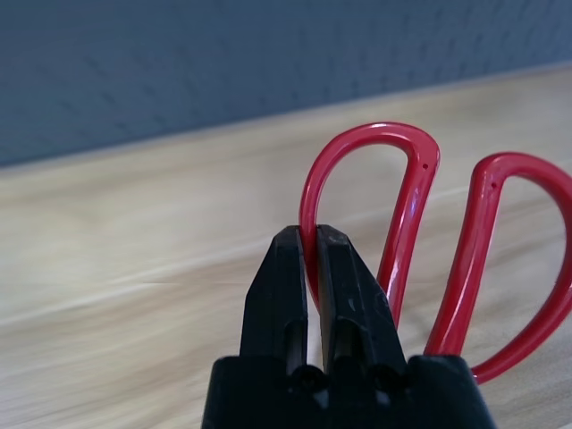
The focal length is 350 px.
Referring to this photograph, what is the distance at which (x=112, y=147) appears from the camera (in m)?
0.24

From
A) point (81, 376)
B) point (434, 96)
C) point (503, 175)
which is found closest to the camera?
point (503, 175)

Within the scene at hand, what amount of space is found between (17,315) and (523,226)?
31.2cm

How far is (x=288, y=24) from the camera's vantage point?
0.681 ft

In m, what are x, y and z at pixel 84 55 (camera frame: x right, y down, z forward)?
(-0.107, -0.085, 0.186)

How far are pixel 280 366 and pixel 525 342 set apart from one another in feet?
0.38

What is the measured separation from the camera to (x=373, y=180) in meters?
0.25

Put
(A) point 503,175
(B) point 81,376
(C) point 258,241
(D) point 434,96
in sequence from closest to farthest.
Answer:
1. (A) point 503,175
2. (B) point 81,376
3. (C) point 258,241
4. (D) point 434,96

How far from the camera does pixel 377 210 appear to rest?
23.9cm

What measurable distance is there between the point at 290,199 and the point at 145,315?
11.4cm

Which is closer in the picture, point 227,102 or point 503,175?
point 503,175

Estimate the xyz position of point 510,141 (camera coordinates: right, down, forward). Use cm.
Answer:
(18.0, -5.9, 27.7)

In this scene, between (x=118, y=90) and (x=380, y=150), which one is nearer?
(x=118, y=90)

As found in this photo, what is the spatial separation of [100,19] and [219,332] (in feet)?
0.56

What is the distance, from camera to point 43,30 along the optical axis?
0.17 meters

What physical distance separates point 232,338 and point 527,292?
178 mm

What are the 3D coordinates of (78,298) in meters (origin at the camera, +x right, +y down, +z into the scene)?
(-0.115, 0.046, 0.194)

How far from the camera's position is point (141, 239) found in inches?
8.50

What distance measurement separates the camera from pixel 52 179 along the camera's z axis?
234 mm

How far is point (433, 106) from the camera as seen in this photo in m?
0.29

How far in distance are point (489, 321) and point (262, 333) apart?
178 mm

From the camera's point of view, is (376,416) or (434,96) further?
(434,96)

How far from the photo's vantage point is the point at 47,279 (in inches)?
7.81
